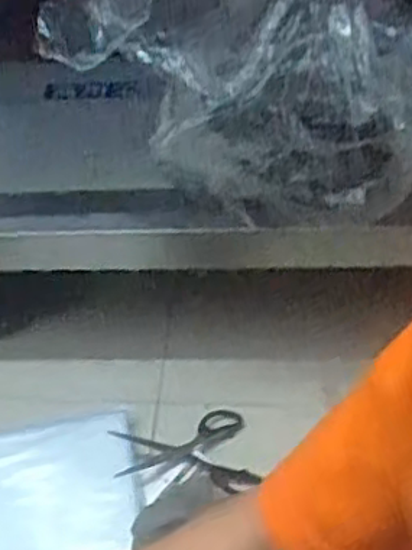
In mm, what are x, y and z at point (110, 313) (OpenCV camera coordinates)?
(-101, 41, 879)

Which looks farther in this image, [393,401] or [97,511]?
[97,511]

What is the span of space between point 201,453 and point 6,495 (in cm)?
19.0

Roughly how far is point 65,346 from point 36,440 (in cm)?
15.2

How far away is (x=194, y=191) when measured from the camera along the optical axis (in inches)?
30.04

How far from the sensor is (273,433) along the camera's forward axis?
820mm

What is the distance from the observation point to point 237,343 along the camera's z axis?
0.885m

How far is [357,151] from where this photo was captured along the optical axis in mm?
731

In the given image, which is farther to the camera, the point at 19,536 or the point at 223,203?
the point at 223,203

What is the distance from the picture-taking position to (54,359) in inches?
35.73

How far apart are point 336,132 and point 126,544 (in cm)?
38.7

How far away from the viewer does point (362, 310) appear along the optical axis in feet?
2.814

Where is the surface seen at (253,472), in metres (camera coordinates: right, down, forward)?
(0.046, 0.188, 0.780)

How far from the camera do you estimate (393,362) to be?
1.112 ft

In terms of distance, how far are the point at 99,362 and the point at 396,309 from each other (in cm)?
32.1

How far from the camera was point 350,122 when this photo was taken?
0.704m

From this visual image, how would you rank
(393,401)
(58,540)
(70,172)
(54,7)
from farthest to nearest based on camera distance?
(70,172)
(58,540)
(54,7)
(393,401)

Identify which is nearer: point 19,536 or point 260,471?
point 19,536

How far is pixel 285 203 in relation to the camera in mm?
773

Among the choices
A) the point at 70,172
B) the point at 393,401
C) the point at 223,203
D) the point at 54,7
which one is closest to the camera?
the point at 393,401

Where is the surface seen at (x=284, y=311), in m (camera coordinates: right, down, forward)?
(0.081, 0.039, 0.869)

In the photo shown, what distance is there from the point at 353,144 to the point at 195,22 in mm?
171

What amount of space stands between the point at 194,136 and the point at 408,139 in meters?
0.184
